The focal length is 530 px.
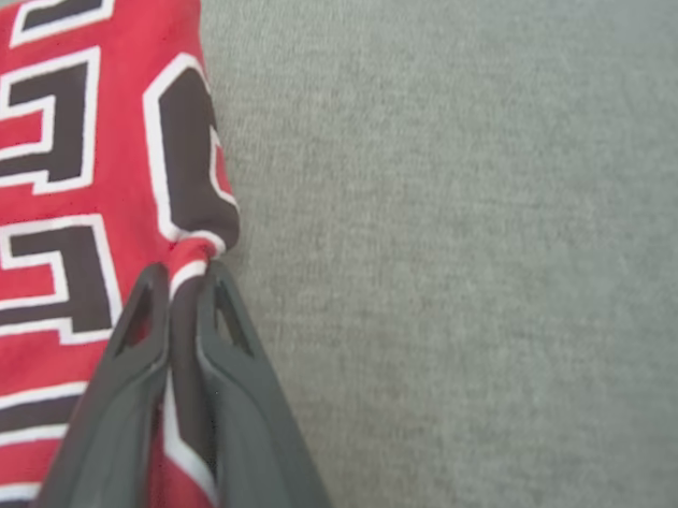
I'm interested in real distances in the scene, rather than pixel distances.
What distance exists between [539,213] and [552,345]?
0.116 ft

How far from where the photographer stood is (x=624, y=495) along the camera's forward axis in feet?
0.336

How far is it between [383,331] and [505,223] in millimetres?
42

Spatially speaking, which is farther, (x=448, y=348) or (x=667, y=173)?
(x=667, y=173)

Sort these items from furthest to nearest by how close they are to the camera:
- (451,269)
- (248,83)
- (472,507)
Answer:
(248,83)
(451,269)
(472,507)

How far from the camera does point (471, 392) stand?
110 mm

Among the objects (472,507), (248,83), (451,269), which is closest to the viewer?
(472,507)

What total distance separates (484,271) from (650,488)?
4.9 centimetres

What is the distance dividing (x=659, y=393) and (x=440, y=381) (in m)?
0.040

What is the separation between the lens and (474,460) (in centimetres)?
10.2

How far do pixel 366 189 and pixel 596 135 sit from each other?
6.3 centimetres

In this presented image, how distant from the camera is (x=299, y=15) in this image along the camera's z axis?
0.192 meters

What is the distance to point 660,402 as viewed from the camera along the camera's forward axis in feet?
0.371

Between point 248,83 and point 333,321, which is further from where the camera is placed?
point 248,83

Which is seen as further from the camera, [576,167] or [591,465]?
[576,167]

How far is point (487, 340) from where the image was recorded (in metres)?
0.117

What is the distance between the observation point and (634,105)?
0.544 feet

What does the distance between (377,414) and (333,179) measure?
0.062m

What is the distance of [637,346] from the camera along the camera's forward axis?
12.0 cm

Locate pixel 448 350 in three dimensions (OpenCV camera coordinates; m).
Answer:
(0.021, 0.019, 0.114)

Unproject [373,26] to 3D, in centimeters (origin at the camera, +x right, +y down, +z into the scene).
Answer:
(1.1, -7.8, 18.9)

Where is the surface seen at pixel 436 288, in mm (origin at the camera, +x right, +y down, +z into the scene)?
(20, 7, 123)

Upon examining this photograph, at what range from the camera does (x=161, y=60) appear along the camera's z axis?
4.18 inches
